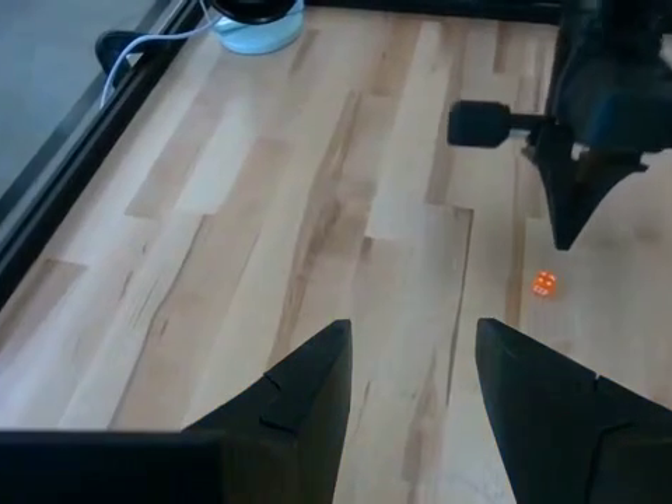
[request] So which is further, the surface at (x=228, y=32) or the surface at (x=213, y=282)?
[reply] Measured from the camera, the farther of the surface at (x=228, y=32) and the surface at (x=213, y=282) is the surface at (x=228, y=32).
[request] Estimate depth: the surface at (x=524, y=259).
[reply] The camera sees the surface at (x=524, y=259) at a depth of 35.1 cm.
[request] From where this photo was taken, how far away is the surface at (x=531, y=126)?
[reply] The surface at (x=531, y=126) sits 29.7 cm from the camera.
[request] Where along the depth axis is the surface at (x=23, y=25), counting from the camera?
[reply] The distance between the lens and the surface at (x=23, y=25) is 226.0 cm.
[request] Give me the range from the camera to the surface at (x=410, y=303).
[reply] The picture puts the surface at (x=410, y=303) at a depth of 34.4 cm.
[request] What distance is the surface at (x=405, y=426) from the camera at?
[reply] From the viewpoint of this photo, the surface at (x=405, y=426) is 29.8 cm away.
[request] What's the spatial distance between the surface at (x=524, y=259) and the surface at (x=228, y=32)?
[reply] The estimated distance from the surface at (x=228, y=32) to the surface at (x=524, y=259) is 41.4 cm.
